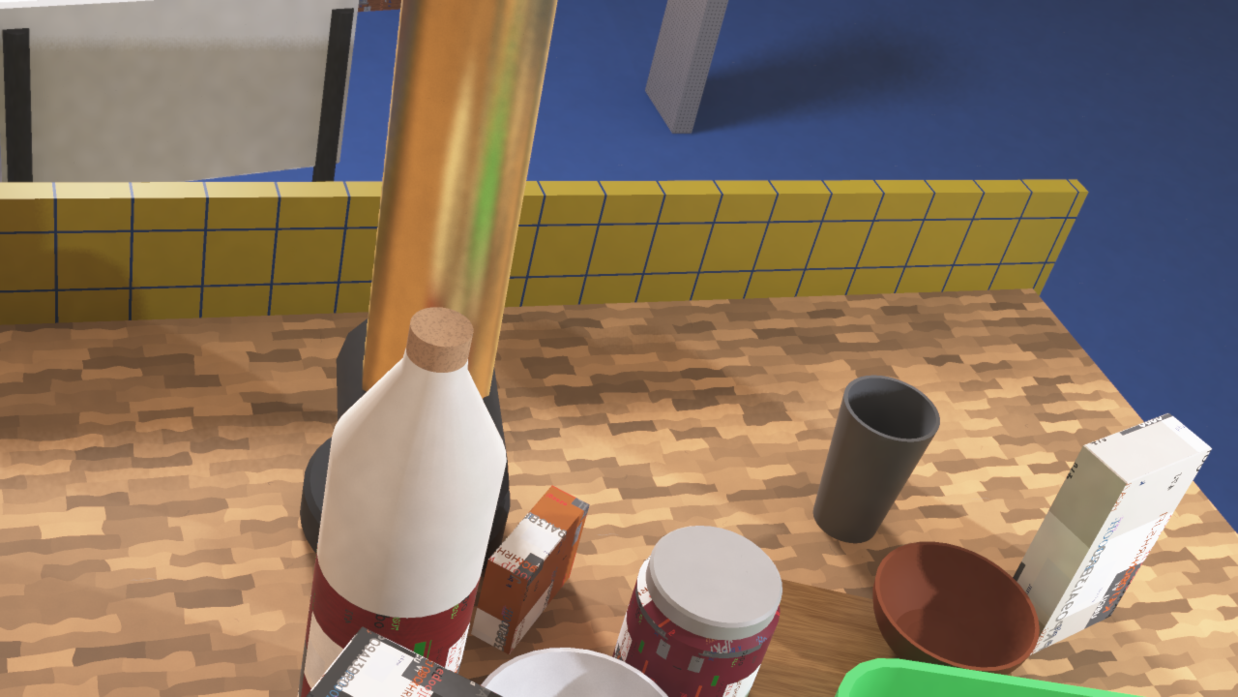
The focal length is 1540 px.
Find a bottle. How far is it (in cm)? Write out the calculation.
Position in the image: (407, 505)
Opposite edges: (324, 495), (492, 518)
Size in the image = √((492 - 324)² + (518 - 495)²) = 170 px
Real size ≈ 8.5 cm
Depth = focal length × real size / size in the image = 1540 × 8.5 / 170 = 77.0 cm
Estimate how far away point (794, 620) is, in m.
1.060
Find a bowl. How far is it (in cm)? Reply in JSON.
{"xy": [953, 609], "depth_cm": 108.9}
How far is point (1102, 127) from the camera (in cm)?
398.7
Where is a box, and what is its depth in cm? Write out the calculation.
Position in the image: (1106, 524)
Opposite edges: (1038, 627), (1168, 413)
Size in the image = √((1168 - 1038)² + (627 - 413)²) = 250 px
Real size ≈ 17.1 cm
Depth = focal length × real size / size in the image = 1540 × 17.1 / 250 = 105.3 cm
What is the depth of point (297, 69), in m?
1.884
